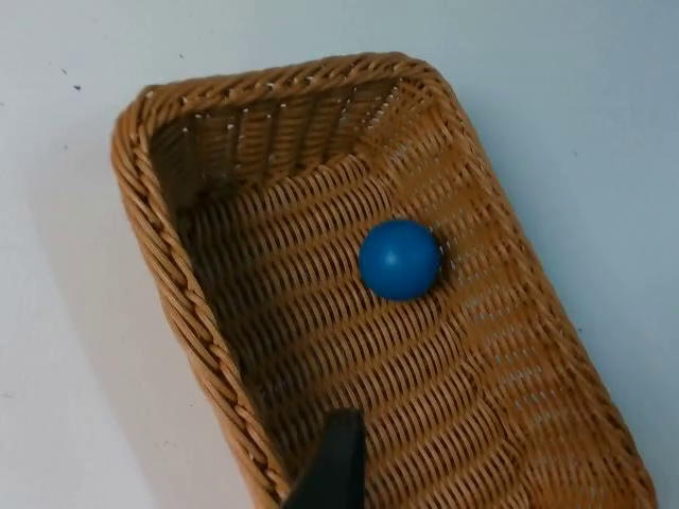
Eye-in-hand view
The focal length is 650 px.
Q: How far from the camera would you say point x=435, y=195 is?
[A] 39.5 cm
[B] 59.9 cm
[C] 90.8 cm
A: [A]
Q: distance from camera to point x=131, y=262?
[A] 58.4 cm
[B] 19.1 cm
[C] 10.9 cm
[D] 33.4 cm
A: [D]
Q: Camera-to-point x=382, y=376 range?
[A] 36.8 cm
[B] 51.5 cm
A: [A]
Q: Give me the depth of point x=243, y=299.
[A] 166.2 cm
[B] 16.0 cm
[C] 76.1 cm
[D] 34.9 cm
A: [D]
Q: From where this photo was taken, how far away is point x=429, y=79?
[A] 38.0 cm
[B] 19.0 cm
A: [A]
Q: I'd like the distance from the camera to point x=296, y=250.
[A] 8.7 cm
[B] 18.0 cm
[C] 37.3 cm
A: [C]
